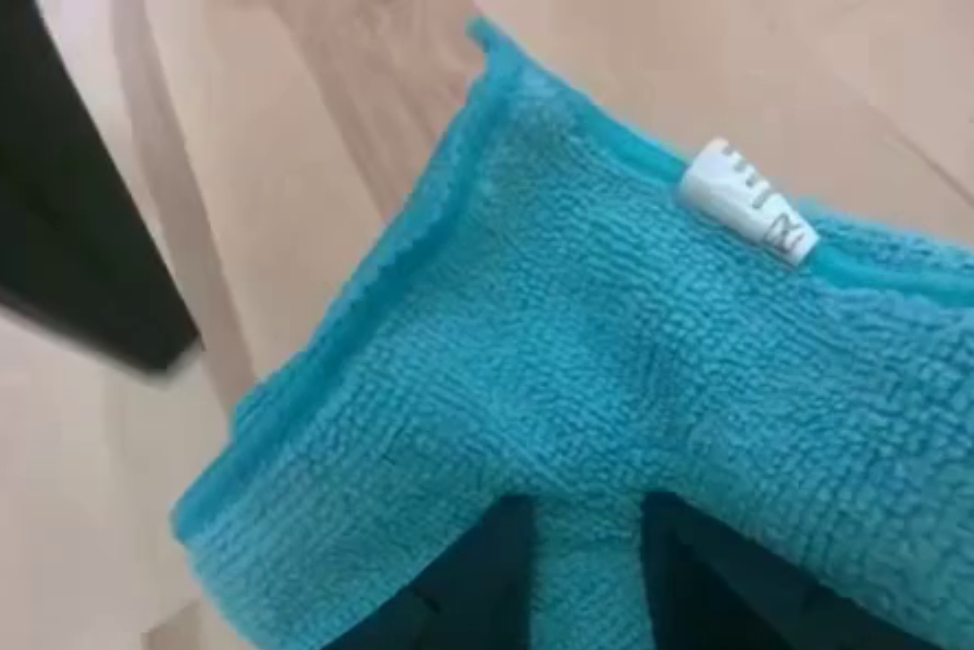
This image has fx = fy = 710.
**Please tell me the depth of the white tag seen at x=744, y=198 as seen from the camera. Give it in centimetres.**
The white tag seen at x=744, y=198 has a depth from the camera of 11.4 cm.

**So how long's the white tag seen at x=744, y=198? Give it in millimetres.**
The estimate for the length of the white tag seen at x=744, y=198 is 25 mm.

